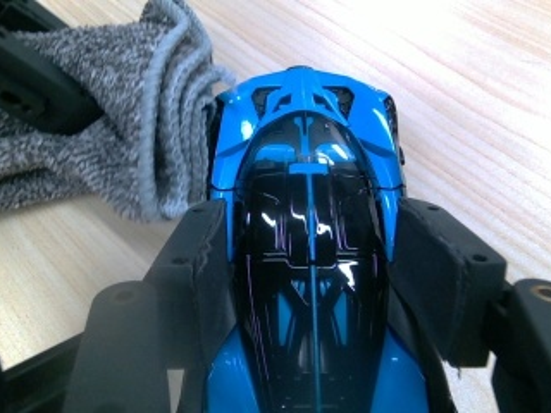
Looking at this photo, what's the depth of the car at (x=310, y=214), in m? Format: JSON
=> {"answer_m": 0.102}
Looking at this photo, what's the depth of the point at (x=482, y=320), in m? Format: JSON
=> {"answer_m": 0.068}
Looking at this photo, what's the depth of the point at (x=205, y=88), in m? Format: JSON
=> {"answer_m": 0.127}
Looking at this photo, what's the depth of the point at (x=324, y=365), in m? Format: JSON
=> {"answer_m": 0.091}
Looking at this photo, what's the depth of the point at (x=68, y=322), in m? Format: JSON
=> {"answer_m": 0.128}
